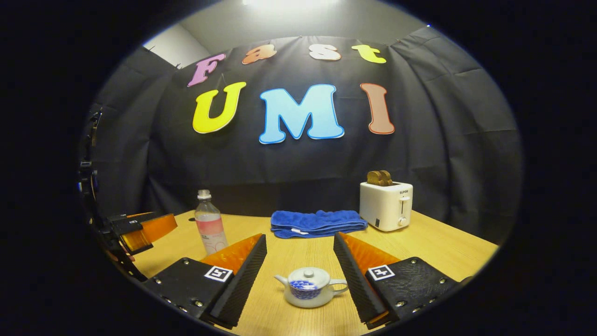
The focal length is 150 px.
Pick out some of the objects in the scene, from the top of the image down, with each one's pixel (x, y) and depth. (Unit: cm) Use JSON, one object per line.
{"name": "colorful letter cutout", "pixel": [317, 103], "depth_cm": 62.5}
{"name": "colorful letter cutout", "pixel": [202, 123], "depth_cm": 63.4}
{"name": "colorful letter cutout", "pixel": [380, 123], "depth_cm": 61.8}
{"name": "white toaster", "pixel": [388, 208], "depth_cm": 38.2}
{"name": "plastic bottle", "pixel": [207, 217], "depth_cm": 24.9}
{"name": "blue towel", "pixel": [285, 224], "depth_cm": 48.3}

